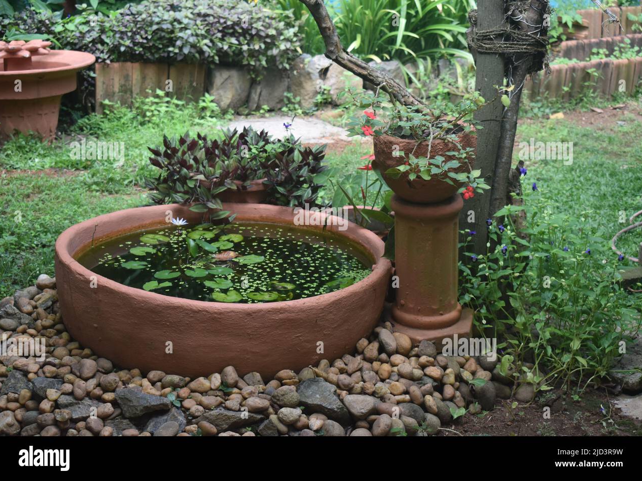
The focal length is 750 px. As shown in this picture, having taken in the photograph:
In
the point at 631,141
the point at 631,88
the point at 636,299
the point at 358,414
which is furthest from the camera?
the point at 631,88

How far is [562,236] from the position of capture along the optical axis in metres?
3.68

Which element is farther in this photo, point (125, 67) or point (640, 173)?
point (125, 67)

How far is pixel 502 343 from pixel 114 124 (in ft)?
16.1

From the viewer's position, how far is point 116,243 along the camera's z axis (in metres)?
4.18

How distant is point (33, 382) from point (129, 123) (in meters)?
4.50

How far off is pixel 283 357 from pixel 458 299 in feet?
3.50

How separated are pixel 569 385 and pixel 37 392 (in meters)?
2.42

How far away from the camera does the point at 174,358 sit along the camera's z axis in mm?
3287

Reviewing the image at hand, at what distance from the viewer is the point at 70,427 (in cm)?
311

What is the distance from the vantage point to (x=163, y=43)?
7.66 meters

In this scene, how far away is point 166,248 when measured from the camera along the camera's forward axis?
416 centimetres

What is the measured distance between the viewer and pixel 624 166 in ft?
21.6

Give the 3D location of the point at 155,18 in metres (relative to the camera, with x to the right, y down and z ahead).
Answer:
(-1.68, -2.26, 7.61)

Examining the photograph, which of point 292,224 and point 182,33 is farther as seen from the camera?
point 182,33

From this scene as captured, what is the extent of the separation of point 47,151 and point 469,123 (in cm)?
456

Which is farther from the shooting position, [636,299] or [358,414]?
[636,299]

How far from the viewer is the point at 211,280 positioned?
382 centimetres

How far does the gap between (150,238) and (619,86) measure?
6.34 metres

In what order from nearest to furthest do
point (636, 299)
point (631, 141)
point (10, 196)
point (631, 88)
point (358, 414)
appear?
1. point (358, 414)
2. point (636, 299)
3. point (10, 196)
4. point (631, 141)
5. point (631, 88)

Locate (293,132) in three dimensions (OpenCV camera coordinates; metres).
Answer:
(-0.27, -1.07, 7.42)

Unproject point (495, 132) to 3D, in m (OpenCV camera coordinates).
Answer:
(0.88, -0.55, 3.77)

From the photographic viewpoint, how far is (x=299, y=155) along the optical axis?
4.59m
